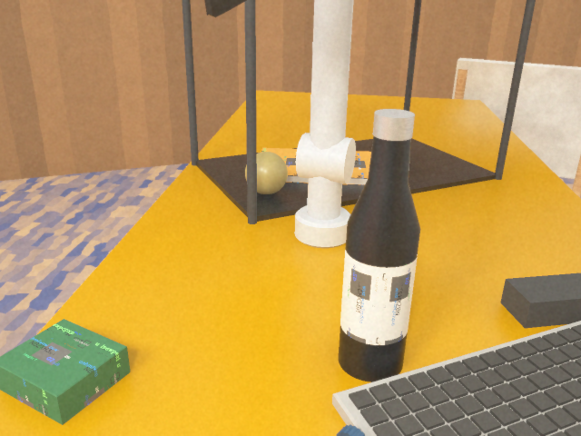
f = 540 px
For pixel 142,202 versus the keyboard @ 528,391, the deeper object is pixel 142,202.
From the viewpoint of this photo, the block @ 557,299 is 545 mm away.
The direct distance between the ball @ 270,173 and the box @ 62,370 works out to 446 mm.
